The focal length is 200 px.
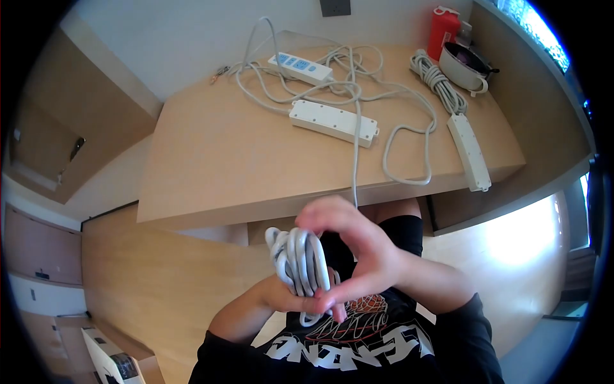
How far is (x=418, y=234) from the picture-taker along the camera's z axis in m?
0.534

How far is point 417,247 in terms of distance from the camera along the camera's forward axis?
524 mm

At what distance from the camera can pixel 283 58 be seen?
1.313 feet

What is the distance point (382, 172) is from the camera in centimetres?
34.0

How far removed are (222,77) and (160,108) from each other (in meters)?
0.271

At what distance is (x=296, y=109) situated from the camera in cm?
36.9

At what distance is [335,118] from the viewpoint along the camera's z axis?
352 millimetres

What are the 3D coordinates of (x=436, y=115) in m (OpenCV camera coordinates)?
(0.314, -0.205, 0.342)

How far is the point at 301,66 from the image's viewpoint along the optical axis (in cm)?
39.1

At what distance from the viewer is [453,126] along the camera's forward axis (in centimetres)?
31.5

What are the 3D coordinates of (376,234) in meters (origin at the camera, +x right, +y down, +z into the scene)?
(0.071, 0.029, 0.177)

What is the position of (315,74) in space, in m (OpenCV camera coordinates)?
(0.033, -0.301, 0.382)

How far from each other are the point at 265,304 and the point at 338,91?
457 mm

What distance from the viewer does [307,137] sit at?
1.281 feet

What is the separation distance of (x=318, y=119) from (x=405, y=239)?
434 mm
